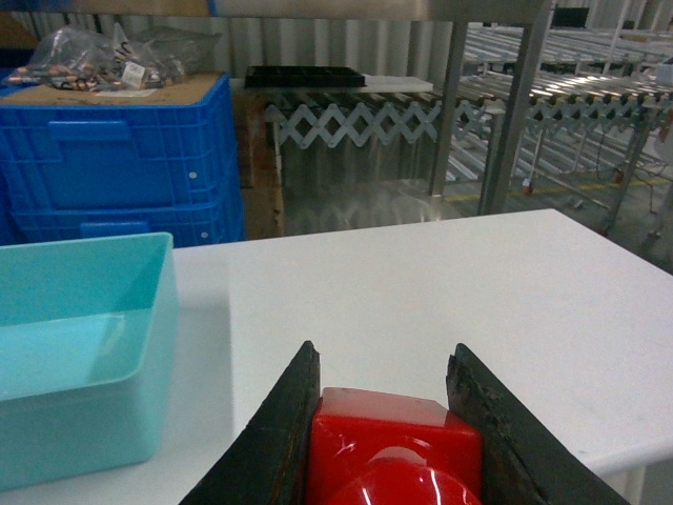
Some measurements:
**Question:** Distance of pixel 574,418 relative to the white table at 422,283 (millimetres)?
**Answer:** I'd say 259 millimetres.

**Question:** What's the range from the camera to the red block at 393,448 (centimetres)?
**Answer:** Approximately 7.5 centimetres.

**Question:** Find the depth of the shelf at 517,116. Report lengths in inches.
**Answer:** Depth: 42.8 inches.

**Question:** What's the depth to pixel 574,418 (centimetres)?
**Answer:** Looks like 41.1 centimetres.

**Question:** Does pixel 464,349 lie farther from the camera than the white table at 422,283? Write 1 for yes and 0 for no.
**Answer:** 0

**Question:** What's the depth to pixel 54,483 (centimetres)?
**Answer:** 33.3 centimetres.

